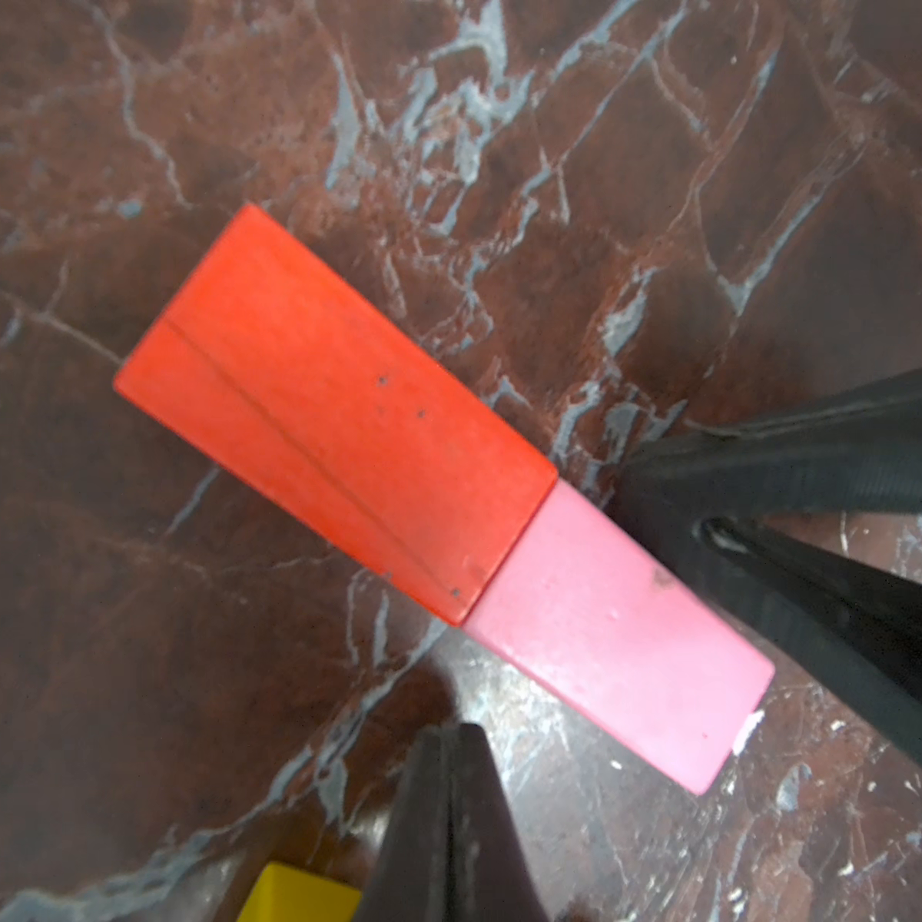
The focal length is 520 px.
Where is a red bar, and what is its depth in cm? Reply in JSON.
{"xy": [333, 414], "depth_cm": 7.5}
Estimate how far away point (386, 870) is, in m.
0.064
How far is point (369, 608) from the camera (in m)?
0.093
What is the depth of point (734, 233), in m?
0.108
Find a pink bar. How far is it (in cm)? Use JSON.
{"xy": [612, 638], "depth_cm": 9.0}
